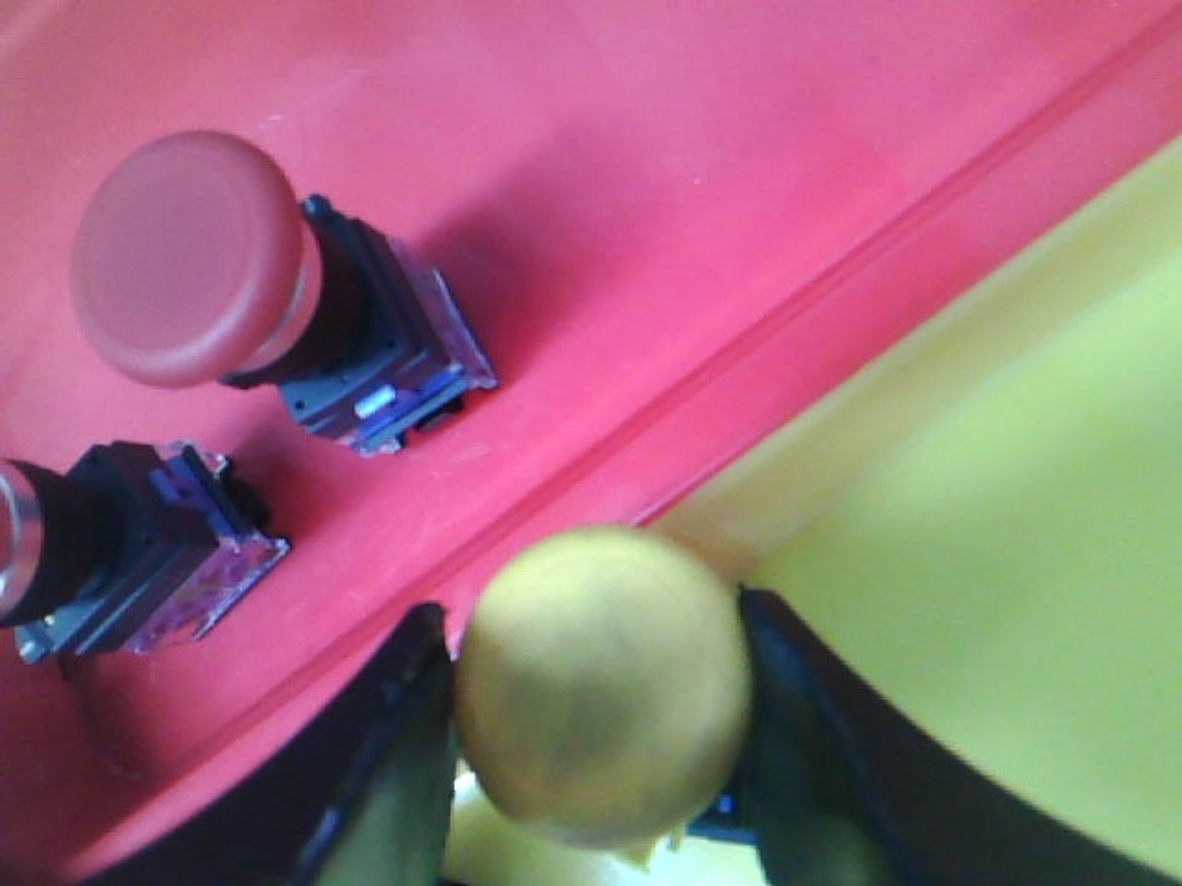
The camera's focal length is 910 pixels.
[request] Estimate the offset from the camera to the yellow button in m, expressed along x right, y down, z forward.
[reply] 0.002, 0.028, 0.098
